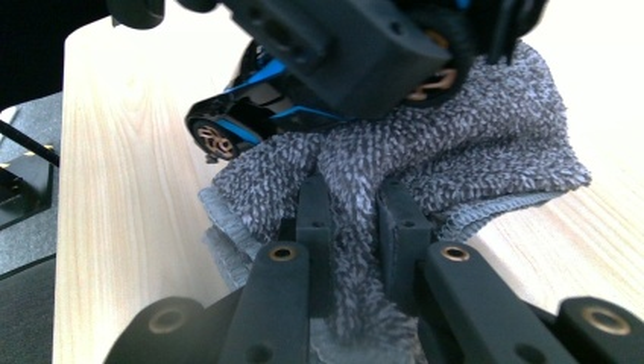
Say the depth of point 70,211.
250 mm.
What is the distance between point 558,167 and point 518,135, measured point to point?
15 mm.
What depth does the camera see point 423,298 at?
71 mm.
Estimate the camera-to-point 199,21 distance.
371 mm.
